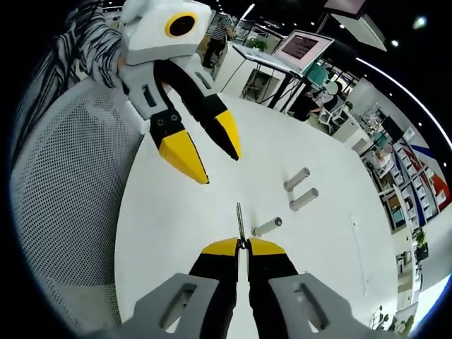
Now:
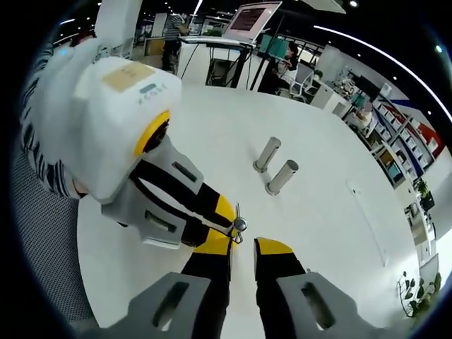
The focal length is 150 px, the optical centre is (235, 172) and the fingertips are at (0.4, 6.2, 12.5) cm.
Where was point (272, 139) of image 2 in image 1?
[304, 169]
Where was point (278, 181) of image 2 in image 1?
[300, 201]
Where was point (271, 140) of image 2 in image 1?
[303, 170]
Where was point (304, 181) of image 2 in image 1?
[318, 206]
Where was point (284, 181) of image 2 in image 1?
[305, 202]
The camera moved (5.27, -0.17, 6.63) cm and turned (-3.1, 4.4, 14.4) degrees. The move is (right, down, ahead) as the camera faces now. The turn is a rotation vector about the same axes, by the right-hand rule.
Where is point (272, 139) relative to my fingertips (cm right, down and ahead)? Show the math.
Same point in image 1: (304, 169)
Lens distortion: too large to triangulate
Estimated depth ~ 21.8 cm
Right of the camera ~ 5.7 cm
Down from the camera ~ -5.0 cm
Offset = (right, down, depth) - fingertips = (5.7, -5.0, 21.8) - (0.4, 6.2, 12.5) = (5.3, -11.2, 9.3) cm
Is that point where the fingertips would close? no
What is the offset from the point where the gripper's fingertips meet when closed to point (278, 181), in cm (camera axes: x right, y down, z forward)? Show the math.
Same point in image 1: (300, 201)
Lens distortion: too large to triangulate
Estimated depth ~ 21.5 cm
Right of the camera = (x - centre x) * depth / focal length = (278 - 235) * 21.5 / 150 = 6.2 cm
Down from the camera = (y - centre y) * depth / focal length = (181 - 172) * 21.5 / 150 = 1.3 cm
Offset = (right, down, depth) - fingertips = (6.2, 1.3, 21.5) - (0.4, 6.2, 12.5) = (5.8, -4.9, 9.0) cm
Is that point where the fingertips would close? no
